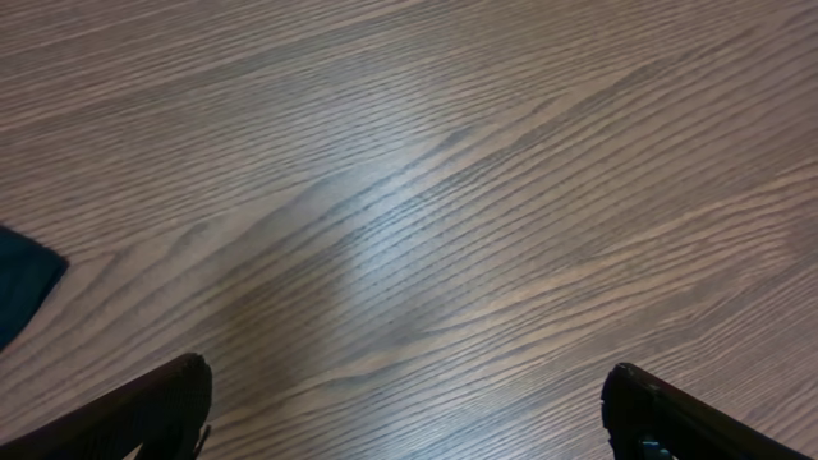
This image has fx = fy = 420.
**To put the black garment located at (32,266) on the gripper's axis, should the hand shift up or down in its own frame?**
Down

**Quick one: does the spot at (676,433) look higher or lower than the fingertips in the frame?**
Lower

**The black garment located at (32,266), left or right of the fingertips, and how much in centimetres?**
Left: 22.2 cm

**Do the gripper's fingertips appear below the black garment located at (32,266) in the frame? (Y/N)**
Y

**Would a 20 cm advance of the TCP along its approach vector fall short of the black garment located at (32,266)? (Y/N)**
N

